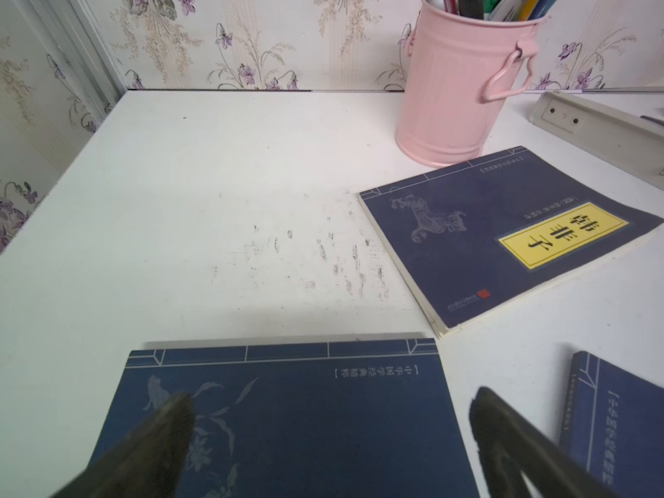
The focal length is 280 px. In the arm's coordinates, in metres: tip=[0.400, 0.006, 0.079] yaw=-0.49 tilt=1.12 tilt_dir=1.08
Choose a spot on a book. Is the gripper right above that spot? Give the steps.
Book: at (490, 225)
Going straight down, the gripper lands at: (336, 428)
Error right in the picture ~ 0.125 m
Error up in the picture ~ 0.130 m
Picture right, in the arm's axes = (cos(yaw), sin(yaw)) = (cos(-0.49), sin(-0.49)) = (0.882, -0.471)
Picture up, in the arm's axes = (-sin(yaw), cos(yaw)) = (0.471, 0.882)
Move = error right * picture right + error up * picture up = 0.125 * (0.882, -0.471) + 0.130 * (0.471, 0.882) = (0.171, 0.056) m
Goal = tip + move = (0.400, 0.006) + (0.171, 0.056) = (0.571, 0.062) m
Length of the move = sqrt(0.171**2 + 0.056**2) = 0.180 m
Lined up (within 0.02 m)? 0.180 >= 0.02, so no
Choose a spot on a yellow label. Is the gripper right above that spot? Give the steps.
Yellow label: at (545, 241)
Going straight down, the gripper lands at: (336, 428)
Error right in the picture ~ 0.159 m
Error up in the picture ~ 0.112 m
Picture right, in the arm's axes = (cos(yaw), sin(yaw)) = (cos(-0.49), sin(-0.49)) = (0.882, -0.471)
Picture up, in the arm's axes = (-sin(yaw), cos(yaw)) = (0.471, 0.882)
Move = error right * picture right + error up * picture up = 0.159 * (0.882, -0.471) + 0.112 * (0.471, 0.882) = (0.193, 0.024) m
Goal = tip + move = (0.400, 0.006) + (0.193, 0.024) = (0.593, 0.030) m
Length of the move = sqrt(0.193**2 + 0.024**2) = 0.194 m
Lined up (within 0.02 m)? 0.194 >= 0.02, so no
